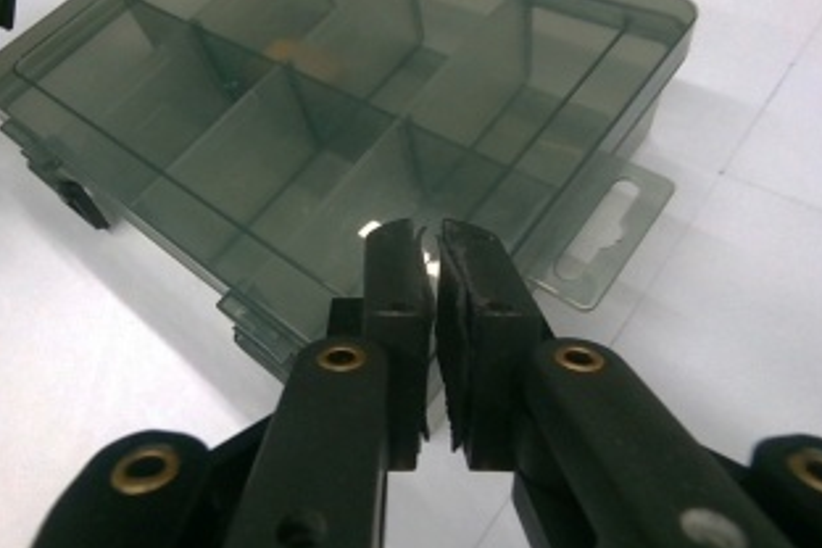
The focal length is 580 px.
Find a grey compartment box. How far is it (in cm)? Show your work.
Position in the image: (285, 90)
Edge pixels: (27, 158), (625, 158)
Size in pixels = 625 - 27 = 598 px
Physical size ≈ 18.2 cm
Depth = focal length * physical size / size in pixels = 580 * 18.2 / 598 = 17.7 cm
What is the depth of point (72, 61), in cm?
19.7
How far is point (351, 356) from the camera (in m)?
0.075
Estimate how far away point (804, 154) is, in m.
0.172
